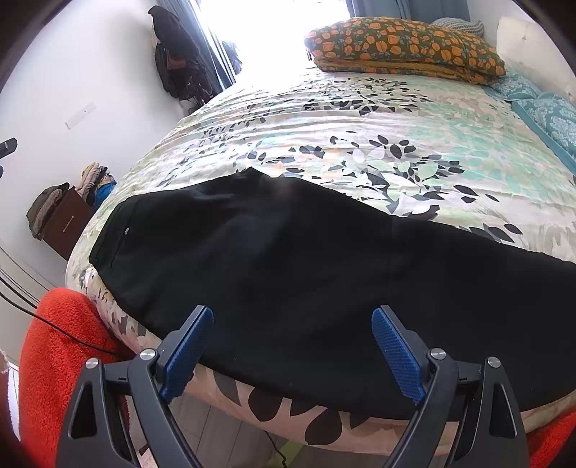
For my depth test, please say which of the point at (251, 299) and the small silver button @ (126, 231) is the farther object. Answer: That would be the small silver button @ (126, 231).
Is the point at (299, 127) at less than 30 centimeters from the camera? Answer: no
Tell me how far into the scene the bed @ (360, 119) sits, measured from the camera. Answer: 41.1 centimeters.
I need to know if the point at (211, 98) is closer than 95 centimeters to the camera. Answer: no
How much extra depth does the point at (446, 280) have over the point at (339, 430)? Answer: Roughly 3.2 centimeters.
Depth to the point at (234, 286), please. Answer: Looks like 20.4 centimeters.
